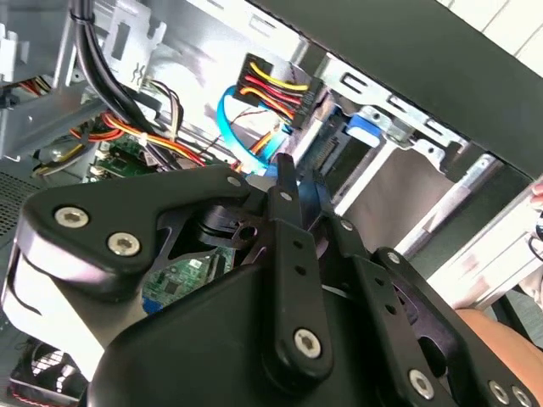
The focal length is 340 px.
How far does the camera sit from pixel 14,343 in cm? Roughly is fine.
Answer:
34
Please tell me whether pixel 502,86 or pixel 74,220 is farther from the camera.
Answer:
pixel 502,86
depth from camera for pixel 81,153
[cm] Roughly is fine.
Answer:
33
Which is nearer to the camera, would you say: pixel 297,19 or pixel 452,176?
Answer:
pixel 297,19
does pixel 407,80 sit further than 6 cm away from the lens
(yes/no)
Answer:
yes
